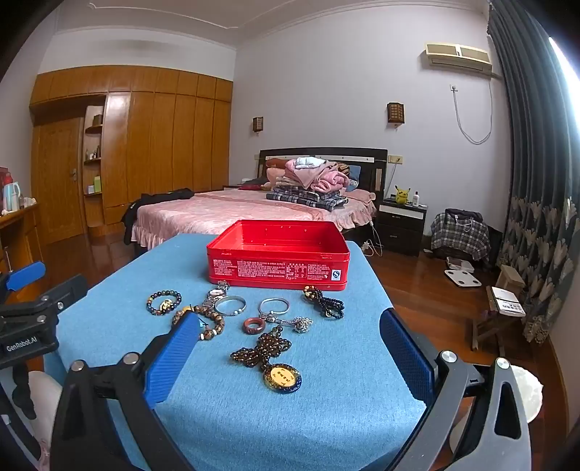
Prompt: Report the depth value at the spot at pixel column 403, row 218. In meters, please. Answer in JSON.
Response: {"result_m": 1.884}

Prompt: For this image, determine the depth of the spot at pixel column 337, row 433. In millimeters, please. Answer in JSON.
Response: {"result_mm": 133}

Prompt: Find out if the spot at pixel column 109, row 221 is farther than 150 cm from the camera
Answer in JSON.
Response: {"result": true}

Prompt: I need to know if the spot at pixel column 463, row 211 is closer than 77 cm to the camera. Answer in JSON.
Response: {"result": false}

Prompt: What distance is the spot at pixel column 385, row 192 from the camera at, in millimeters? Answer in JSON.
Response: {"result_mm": 2298}

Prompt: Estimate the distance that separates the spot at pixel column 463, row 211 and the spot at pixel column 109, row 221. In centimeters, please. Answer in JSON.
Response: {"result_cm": 424.5}

